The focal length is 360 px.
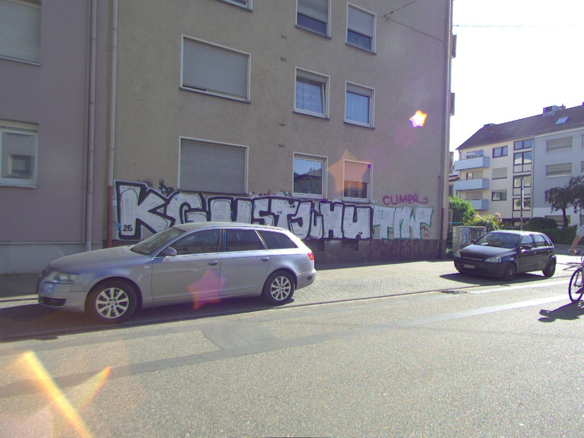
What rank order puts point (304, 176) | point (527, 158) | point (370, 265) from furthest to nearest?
point (527, 158) → point (304, 176) → point (370, 265)

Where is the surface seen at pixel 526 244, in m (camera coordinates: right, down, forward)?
(7.07, 0.73, 10.74)

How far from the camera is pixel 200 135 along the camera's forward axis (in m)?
10.5

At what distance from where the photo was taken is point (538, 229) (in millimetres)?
35574

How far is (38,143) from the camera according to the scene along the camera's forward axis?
8473 mm

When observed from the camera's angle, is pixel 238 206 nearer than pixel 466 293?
No

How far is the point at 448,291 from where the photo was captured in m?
8.13

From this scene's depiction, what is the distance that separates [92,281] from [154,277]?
913 millimetres

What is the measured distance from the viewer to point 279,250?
6.76 meters

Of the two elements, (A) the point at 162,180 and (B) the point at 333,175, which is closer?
(A) the point at 162,180

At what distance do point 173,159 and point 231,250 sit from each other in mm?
4865

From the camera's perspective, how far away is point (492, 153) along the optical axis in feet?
157

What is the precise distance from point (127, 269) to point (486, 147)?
172 feet

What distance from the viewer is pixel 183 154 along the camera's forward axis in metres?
10.3

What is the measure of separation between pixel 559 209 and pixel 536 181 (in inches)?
290

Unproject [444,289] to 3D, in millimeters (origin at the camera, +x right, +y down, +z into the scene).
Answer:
(3682, 1626, 8606)

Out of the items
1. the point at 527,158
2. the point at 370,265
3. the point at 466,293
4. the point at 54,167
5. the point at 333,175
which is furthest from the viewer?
the point at 527,158

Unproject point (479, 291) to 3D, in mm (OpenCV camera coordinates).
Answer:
(4365, 1621, 8292)

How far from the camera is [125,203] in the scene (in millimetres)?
9445

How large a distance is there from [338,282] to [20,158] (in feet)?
36.4

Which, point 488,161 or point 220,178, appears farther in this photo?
point 488,161

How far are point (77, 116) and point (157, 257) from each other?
17.8 feet

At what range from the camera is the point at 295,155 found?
12.2 metres
